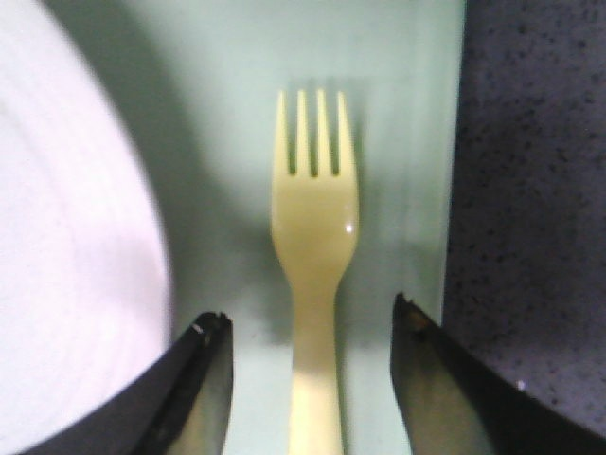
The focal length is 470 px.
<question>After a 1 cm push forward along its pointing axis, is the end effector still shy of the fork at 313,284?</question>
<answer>Yes</answer>
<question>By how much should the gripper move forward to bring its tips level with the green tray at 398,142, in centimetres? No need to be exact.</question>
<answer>3</answer>
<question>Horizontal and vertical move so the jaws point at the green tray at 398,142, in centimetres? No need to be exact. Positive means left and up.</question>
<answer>-2, 4</answer>
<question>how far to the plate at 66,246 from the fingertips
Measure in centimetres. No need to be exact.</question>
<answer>8</answer>
